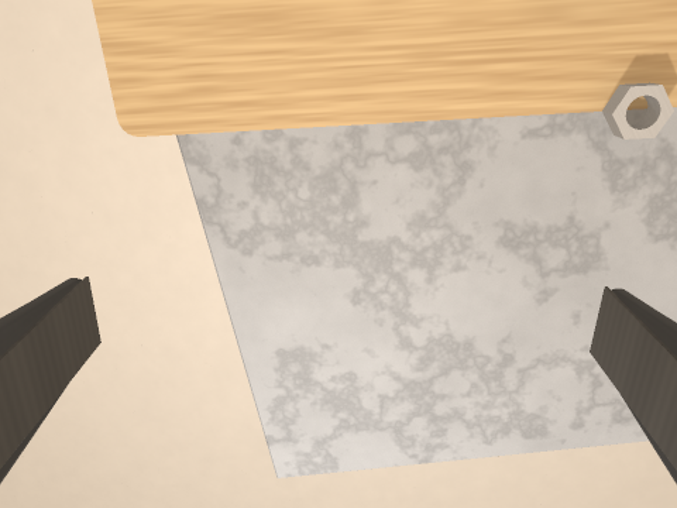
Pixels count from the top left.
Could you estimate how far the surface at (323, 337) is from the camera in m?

~0.42 meters

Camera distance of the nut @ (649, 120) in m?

~0.34 meters

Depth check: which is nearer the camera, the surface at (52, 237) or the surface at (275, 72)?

the surface at (275, 72)

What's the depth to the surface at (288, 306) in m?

~0.41 meters

